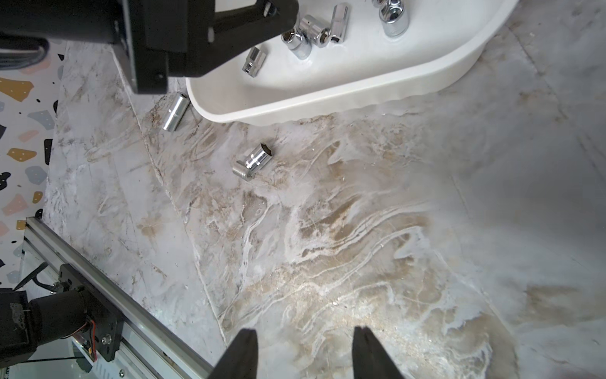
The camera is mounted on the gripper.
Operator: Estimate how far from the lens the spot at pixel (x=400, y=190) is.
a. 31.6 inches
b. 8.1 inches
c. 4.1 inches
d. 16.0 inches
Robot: b
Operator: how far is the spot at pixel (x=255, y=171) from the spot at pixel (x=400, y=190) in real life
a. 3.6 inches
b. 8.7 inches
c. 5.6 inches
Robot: c
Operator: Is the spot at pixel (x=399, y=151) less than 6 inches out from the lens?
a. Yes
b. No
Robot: b
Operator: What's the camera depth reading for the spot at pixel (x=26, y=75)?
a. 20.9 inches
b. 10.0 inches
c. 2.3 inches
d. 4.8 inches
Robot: a
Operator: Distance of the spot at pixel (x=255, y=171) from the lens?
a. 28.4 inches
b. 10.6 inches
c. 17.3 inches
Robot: b
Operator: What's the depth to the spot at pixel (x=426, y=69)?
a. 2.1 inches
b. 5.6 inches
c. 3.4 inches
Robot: b
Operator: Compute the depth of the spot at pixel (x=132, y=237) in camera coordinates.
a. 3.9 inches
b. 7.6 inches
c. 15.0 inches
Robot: c
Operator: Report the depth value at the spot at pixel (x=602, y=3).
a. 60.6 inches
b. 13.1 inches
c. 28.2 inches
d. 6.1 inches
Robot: d
